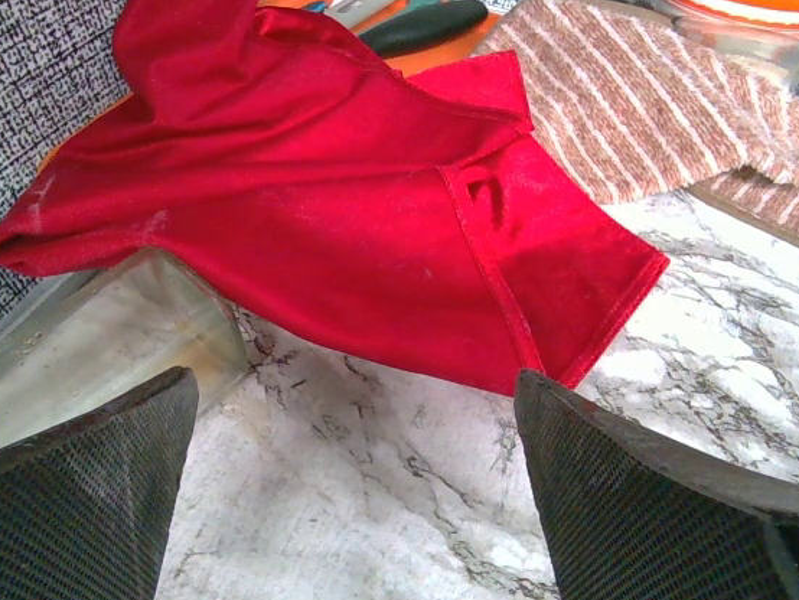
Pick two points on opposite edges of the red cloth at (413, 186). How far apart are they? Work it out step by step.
Actual size ≈ 30.9 cm
Edges: (110, 110), (655, 248)
Size in the image = √((655 − 110)² + (248 − 110)²) = 562 px
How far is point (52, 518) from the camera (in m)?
0.082
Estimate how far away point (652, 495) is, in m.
0.080
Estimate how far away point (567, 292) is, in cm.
27.5
